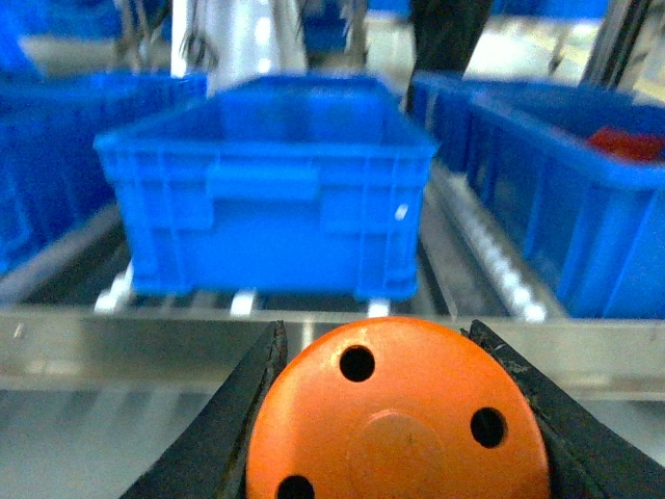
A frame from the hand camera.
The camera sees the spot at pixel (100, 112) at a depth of 66.0 centimetres.
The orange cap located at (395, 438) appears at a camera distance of 6.4 centimetres.
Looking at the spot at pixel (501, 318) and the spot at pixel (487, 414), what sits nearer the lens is the spot at pixel (487, 414).
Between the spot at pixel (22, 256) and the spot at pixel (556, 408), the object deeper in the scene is the spot at pixel (22, 256).
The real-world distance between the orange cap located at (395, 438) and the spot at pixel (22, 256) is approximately 60.1 centimetres.
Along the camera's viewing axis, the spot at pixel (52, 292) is 48.5 centimetres out.
